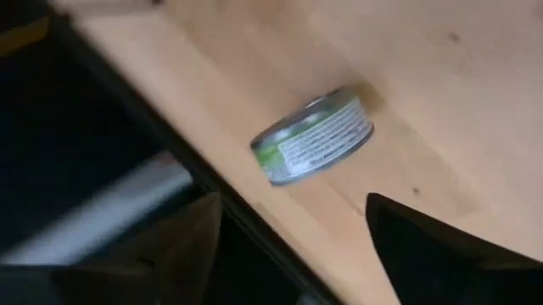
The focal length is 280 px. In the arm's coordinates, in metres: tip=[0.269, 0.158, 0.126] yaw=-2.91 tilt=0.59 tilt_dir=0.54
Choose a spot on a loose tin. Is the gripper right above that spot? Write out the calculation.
Loose tin: pixel (314, 135)
Spot straight below the gripper: (362, 130)
Error right in the image ≈ -0.024 m
Error up in the image ≈ -0.003 m
Image right, in the arm's axes = (cos(yaw), sin(yaw)) = (cos(-2.91), sin(-2.91)) = (-0.973, -0.230)
Image up, in the arm's axes = (-sin(yaw), cos(yaw)) = (0.230, -0.973)
Move = error right × image right + error up × image up = -0.024 × (-0.973, -0.230) + (-0.003) × (0.230, -0.973) = (0.023, 0.008) m
Goal = tip + move = (0.269, 0.158) + (0.023, 0.008) = (0.292, 0.166) m
Length of the move = √(0.023² + 0.008²) = 0.024 m
Lined up (within 0.02 m)? 0.024 ≥ 0.02, so no
